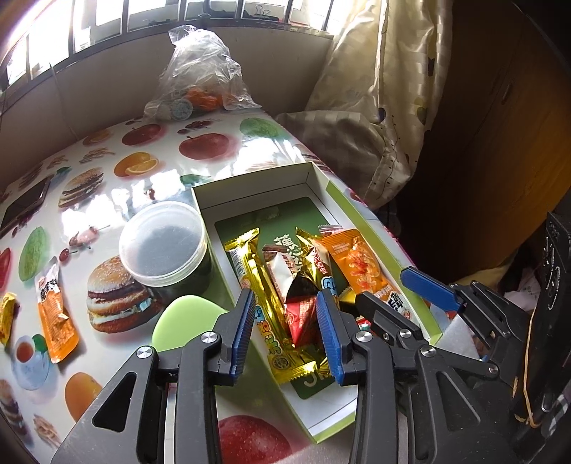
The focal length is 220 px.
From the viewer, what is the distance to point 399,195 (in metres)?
0.73

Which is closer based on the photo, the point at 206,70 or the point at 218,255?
the point at 218,255

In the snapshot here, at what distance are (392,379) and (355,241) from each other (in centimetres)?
16.5

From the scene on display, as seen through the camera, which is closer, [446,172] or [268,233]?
[268,233]

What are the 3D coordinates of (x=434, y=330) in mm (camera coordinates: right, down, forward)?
(141, 85, 157)

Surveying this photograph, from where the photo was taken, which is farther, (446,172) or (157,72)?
(446,172)

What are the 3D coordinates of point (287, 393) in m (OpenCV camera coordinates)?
(0.003, 0.120, 0.141)

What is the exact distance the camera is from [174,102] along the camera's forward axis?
0.33 meters

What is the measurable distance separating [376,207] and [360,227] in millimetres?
384

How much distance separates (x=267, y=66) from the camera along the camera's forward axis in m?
0.46

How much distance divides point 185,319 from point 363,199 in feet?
1.75

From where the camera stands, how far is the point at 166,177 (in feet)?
0.84

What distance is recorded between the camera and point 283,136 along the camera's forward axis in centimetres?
35.1

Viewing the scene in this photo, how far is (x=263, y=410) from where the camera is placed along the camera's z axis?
13.2 centimetres

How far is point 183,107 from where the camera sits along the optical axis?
34.3 cm

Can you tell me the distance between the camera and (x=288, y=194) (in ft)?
0.86

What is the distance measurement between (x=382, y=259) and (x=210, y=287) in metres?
0.17
